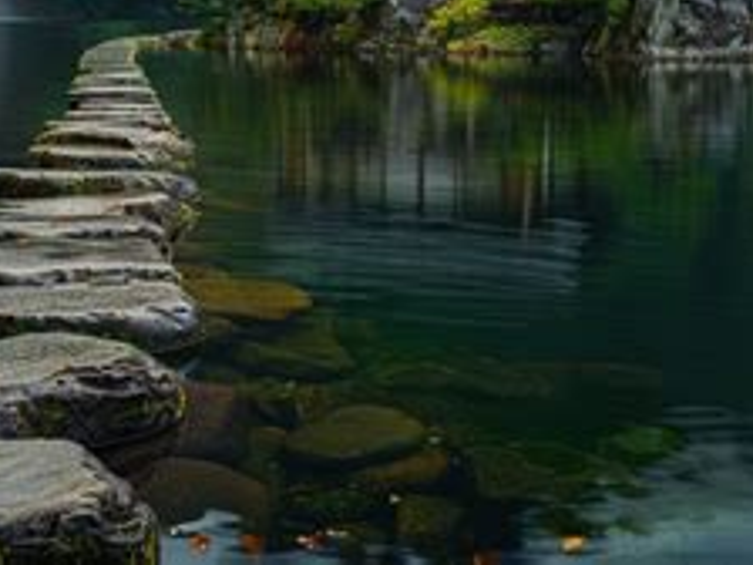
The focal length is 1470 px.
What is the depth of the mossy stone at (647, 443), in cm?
490.6
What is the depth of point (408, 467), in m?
4.621
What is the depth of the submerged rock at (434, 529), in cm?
421.1
